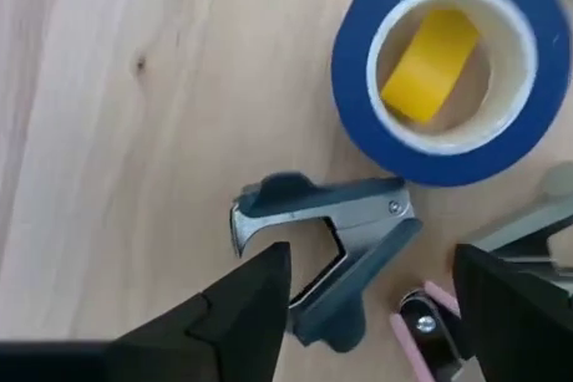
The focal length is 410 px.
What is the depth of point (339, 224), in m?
0.115
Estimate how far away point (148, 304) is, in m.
0.128
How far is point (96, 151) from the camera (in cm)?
12.5
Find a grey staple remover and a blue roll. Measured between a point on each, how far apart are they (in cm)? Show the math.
Grey staple remover: pixel (368, 219), depth ≈ 11.7 cm
Blue roll: pixel (452, 75), depth ≈ 11.4 cm
Offset across the image ≈ 4.7 cm
Depth offset = 11.7 − 11.4 = 0.3 cm
Straight-line distance = √(offset across the image² + depth offset²) = √(4.7² + 0.3²) = 4.7 cm
